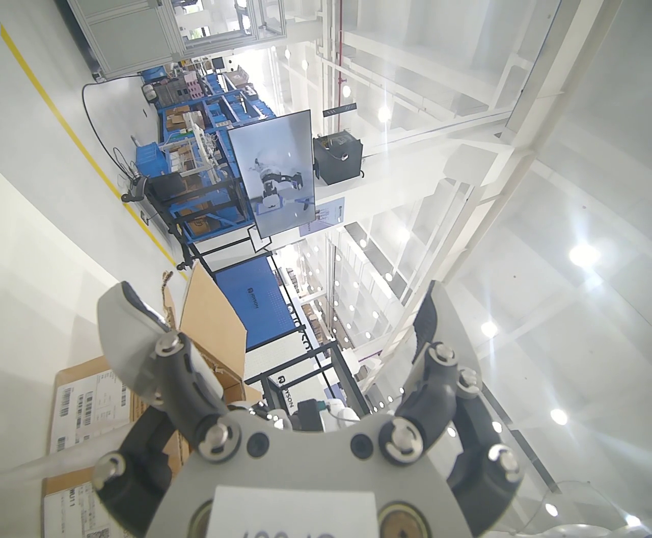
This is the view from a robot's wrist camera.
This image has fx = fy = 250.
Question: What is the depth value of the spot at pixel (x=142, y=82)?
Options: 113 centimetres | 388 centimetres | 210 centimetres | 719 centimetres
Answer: 388 centimetres

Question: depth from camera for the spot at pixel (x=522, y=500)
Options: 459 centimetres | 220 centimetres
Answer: 459 centimetres

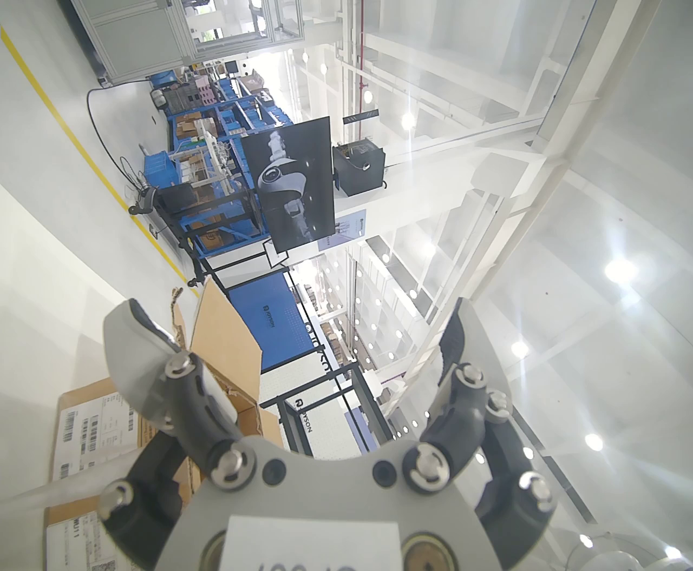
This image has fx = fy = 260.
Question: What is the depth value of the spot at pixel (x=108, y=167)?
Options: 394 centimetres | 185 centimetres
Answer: 185 centimetres

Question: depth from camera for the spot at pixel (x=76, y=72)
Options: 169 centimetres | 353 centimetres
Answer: 169 centimetres

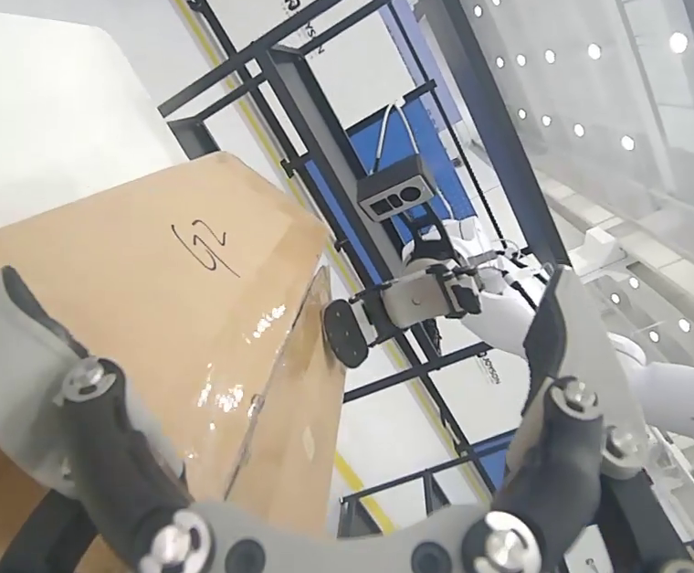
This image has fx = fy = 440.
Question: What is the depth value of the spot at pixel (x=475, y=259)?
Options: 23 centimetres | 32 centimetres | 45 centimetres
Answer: 45 centimetres

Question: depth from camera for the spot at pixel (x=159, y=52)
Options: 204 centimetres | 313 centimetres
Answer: 204 centimetres

